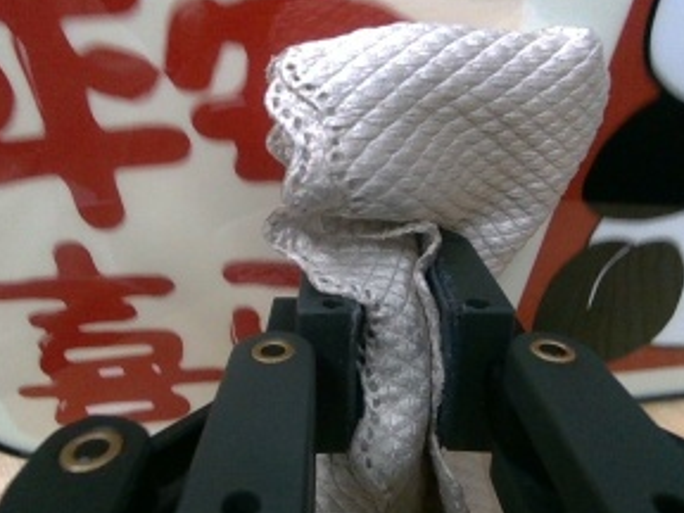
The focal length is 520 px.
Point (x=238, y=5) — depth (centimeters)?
8.7 cm

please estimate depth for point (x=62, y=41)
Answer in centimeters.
8.7 cm

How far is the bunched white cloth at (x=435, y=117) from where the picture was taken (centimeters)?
7.9 cm

